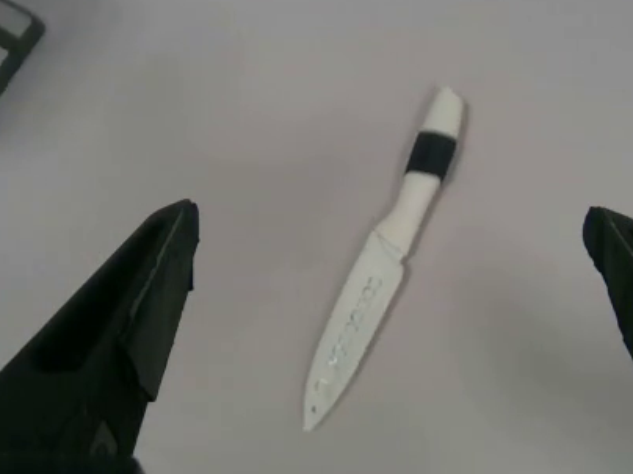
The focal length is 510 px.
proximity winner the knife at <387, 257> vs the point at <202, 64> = The knife at <387, 257>.
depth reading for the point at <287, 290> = 0.327 m.
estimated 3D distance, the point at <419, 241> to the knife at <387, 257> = 0.023 m.
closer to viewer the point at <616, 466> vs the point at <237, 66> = The point at <616, 466>.
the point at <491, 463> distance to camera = 0.282 m.
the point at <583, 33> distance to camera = 0.318 m.
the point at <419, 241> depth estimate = 0.312 m.
